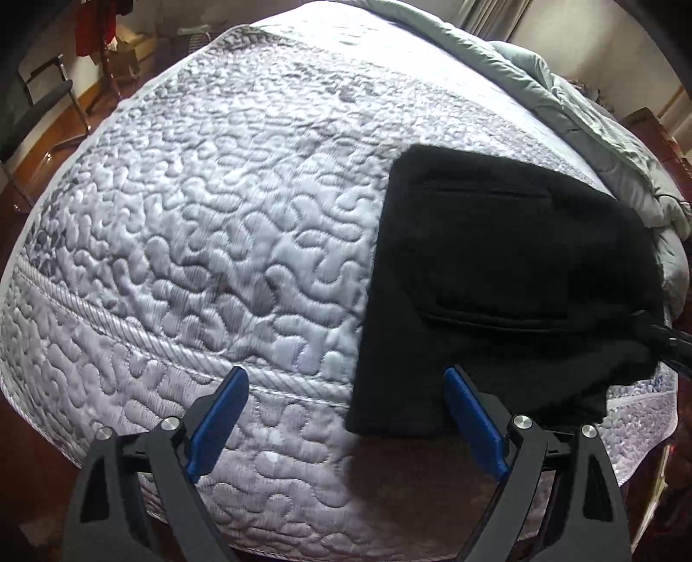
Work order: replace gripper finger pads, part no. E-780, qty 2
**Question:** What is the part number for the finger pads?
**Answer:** The part number is E-780.

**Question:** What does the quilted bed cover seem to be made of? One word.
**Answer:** Fabric

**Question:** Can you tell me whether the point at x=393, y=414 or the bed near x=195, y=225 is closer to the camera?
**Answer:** The point at x=393, y=414

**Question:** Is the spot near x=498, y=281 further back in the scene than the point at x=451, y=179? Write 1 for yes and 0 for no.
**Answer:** 0

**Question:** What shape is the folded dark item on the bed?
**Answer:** It is roughly rectangular.

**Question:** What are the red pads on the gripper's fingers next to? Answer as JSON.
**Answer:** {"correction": "the gripper pads are blue, not red", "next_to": "a folded black cloth item"}

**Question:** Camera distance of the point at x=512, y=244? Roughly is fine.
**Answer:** 0.13 m

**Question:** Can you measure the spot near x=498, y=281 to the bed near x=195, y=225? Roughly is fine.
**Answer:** 0.21 m

